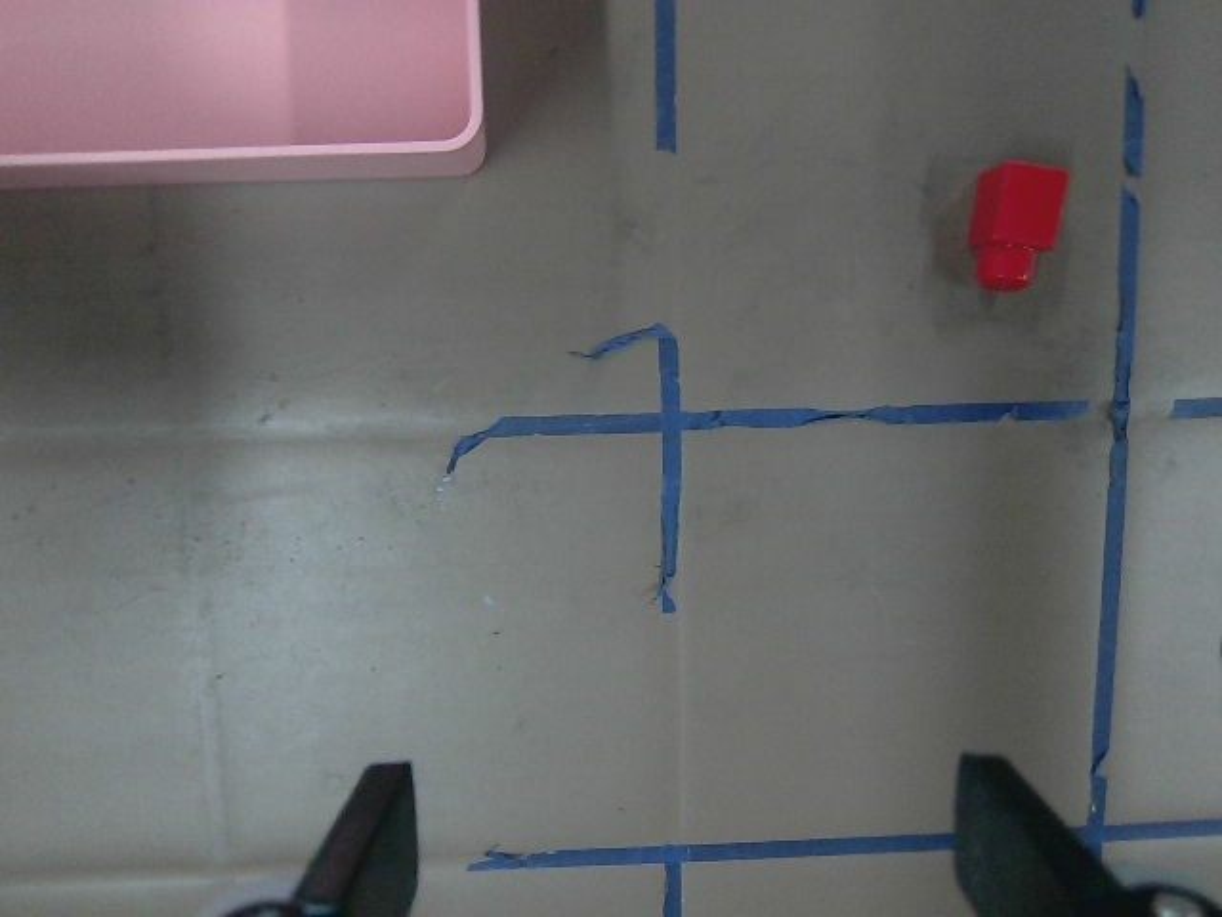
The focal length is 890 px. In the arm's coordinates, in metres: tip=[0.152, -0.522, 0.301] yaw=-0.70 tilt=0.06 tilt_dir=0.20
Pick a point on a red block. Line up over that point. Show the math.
Red block: at (1020, 195)
Spot straight below the gripper: (618, 530)
Gap right in the image ≈ 0.194 m
Gap up in the image ≈ 0.161 m
Image right, in the arm's axes = (cos(yaw), sin(yaw)) = (cos(-0.70), sin(-0.70)) = (0.765, -0.644)
Image up, in the arm's axes = (-sin(yaw), cos(yaw)) = (0.644, 0.765)
Move = gap right * image right + gap up * image up = 0.194 * (0.765, -0.644) + 0.161 * (0.644, 0.765) = (0.252, -0.002) m
New position = tip + move = (0.152, -0.522) + (0.252, -0.002) = (0.404, -0.524) m
Length of the move = sqrt(0.252^2 + (-0.002)^2) = 0.252 m
Lined up before the move (within 0.02 m)? 0.252 >= 0.02, so no
